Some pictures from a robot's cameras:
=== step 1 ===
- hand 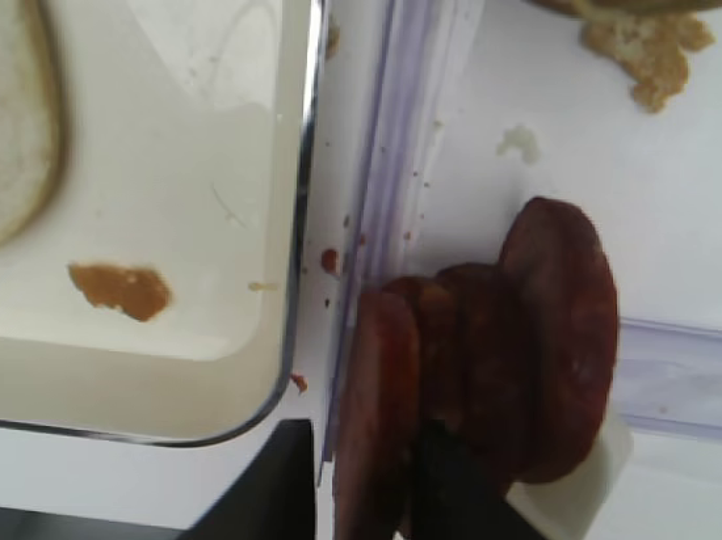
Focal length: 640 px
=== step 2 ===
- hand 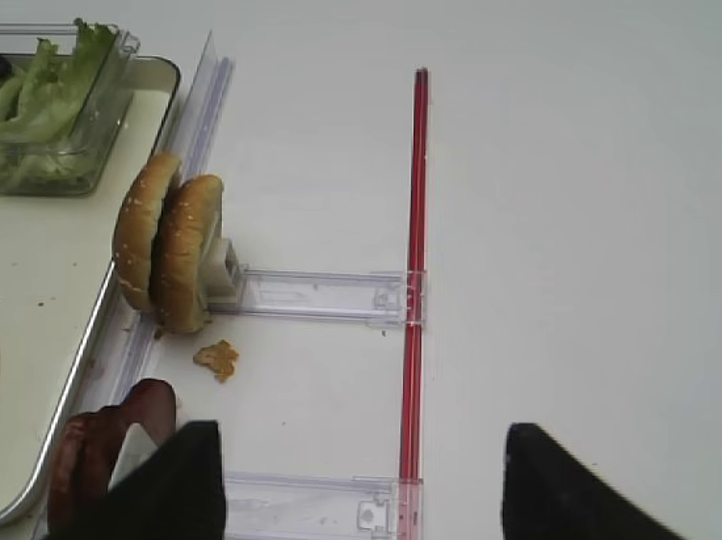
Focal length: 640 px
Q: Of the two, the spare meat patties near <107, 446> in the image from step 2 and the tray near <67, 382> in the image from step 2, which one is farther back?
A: The tray.
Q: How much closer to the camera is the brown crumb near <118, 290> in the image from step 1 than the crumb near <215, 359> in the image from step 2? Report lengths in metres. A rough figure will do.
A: 0.21 m.
